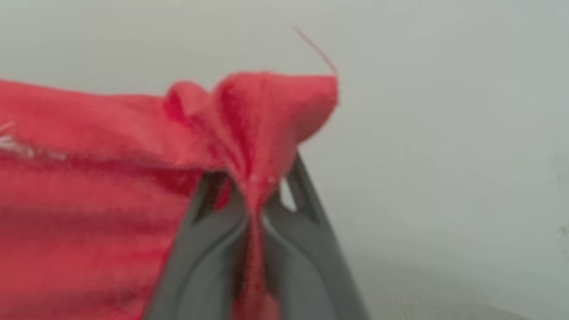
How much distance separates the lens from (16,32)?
657mm

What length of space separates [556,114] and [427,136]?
142 mm

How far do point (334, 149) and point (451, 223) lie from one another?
0.609ft

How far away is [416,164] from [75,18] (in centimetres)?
47.0

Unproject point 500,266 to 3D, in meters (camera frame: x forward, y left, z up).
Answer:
(0.733, -0.289, -0.141)

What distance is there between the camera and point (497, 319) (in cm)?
56.2

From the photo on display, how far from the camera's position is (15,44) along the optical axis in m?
0.668

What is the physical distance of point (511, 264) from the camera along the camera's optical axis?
0.727 meters

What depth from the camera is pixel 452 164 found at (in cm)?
65.9

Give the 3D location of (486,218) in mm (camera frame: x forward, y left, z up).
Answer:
(695, -258, -73)

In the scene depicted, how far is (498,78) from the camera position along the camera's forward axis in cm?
59.0

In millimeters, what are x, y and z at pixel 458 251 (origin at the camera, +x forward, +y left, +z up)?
(731, -233, -121)

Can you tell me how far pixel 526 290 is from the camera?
2.452 ft

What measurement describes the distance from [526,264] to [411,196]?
0.598 feet

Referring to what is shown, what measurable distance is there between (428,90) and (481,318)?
0.821 feet

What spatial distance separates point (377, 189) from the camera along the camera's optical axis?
0.697 meters

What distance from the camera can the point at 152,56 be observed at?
0.644 metres
